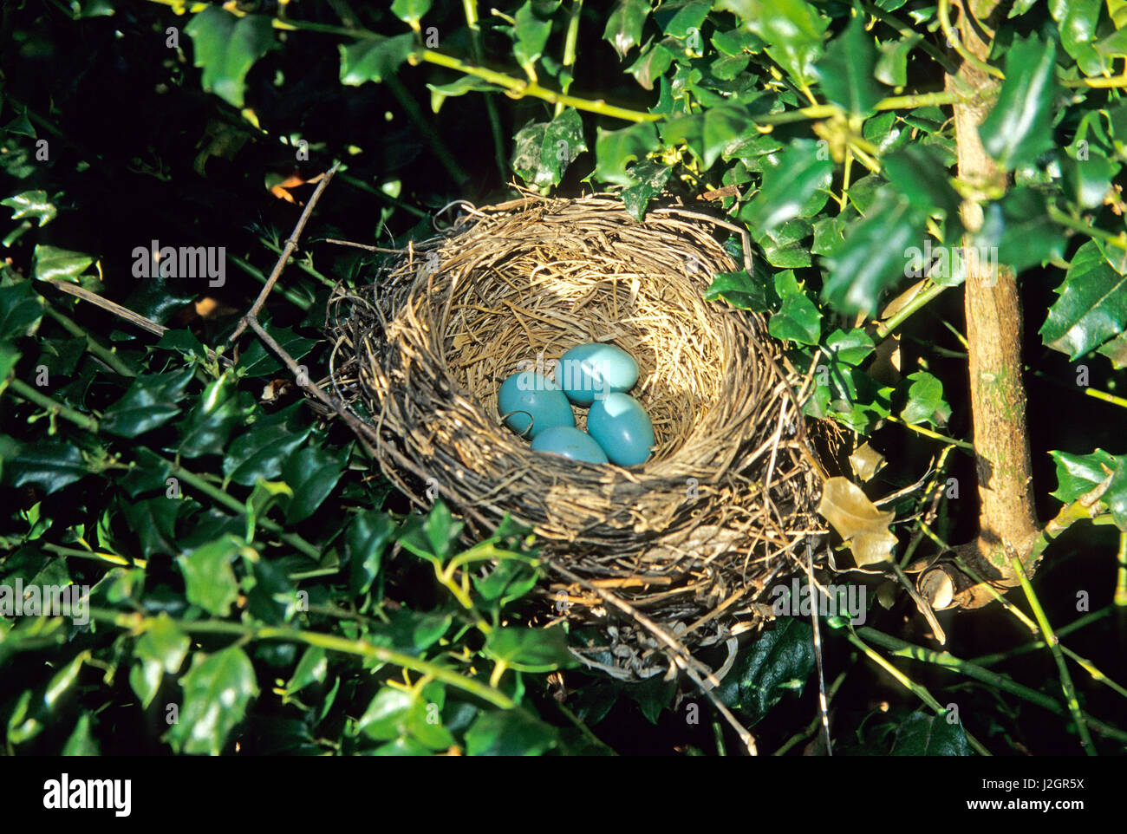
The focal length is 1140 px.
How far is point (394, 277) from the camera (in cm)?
42.7
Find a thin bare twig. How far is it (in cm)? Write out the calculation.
Location: (284, 255)
Endpoints: (232, 341), (336, 162)
Size in pixels = sqrt((336 - 232)^2 + (341 - 162)^2) = 207 px
True size: about 7.2 cm
Depth = focal length * true size / size in pixels = 1140 * 7.2 / 207 = 39.7 cm
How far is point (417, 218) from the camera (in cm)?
45.7
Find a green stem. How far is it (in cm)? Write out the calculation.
Location: (958, 666)
Endpoints: (856, 630), (1062, 709)
Size in pixels = sqrt((1062 - 856)^2 + (709 - 630)^2) = 221 px
True size: about 7.6 cm
Depth = focal length * true size / size in pixels = 1140 * 7.6 / 221 = 39.2 cm
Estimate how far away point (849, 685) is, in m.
0.45
